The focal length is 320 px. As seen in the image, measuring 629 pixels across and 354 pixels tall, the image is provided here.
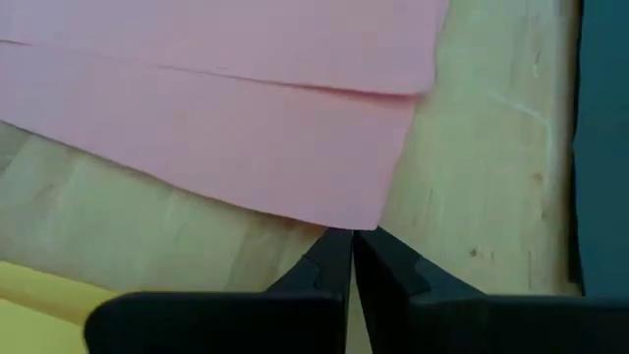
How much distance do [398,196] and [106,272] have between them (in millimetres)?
99

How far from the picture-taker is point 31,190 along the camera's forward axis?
0.354 ft

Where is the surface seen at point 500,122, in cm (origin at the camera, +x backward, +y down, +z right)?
(-12.1, -2.2, 7.0)

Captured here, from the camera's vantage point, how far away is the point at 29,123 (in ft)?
0.376

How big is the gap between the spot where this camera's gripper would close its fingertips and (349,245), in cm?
2.6

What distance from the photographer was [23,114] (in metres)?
0.116

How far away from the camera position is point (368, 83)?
0.125m

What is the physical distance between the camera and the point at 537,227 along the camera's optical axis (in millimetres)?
109

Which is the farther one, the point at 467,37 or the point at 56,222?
the point at 467,37

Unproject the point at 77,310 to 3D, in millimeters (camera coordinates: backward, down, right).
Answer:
(-96, 39, -73)

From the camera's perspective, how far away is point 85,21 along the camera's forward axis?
13.0 centimetres

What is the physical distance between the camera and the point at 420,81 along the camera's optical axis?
125 mm

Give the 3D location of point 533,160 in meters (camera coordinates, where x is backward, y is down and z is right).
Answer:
(-0.117, -0.007, 0.080)

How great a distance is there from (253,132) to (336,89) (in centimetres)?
3.6

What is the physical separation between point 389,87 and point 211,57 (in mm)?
72

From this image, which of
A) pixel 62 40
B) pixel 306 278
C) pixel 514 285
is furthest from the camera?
pixel 62 40

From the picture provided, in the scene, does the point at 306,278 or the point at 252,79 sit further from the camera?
the point at 252,79

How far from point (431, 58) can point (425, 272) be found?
96mm

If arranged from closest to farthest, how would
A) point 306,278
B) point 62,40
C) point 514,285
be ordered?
point 306,278, point 514,285, point 62,40

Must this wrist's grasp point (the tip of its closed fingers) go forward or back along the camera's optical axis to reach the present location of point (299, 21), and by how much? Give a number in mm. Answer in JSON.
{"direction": "forward", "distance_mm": 24}

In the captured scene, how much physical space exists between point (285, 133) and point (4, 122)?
0.102 meters

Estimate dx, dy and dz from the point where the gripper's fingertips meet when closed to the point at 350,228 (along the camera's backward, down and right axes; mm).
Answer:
(7, -4, 1)

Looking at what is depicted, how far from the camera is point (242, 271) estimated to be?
10.2cm

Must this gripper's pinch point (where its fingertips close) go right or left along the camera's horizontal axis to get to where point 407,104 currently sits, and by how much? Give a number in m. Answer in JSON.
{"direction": "right", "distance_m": 0.025}

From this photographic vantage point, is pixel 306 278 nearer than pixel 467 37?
Yes

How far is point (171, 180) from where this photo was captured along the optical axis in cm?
11.0

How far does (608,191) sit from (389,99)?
0.084m
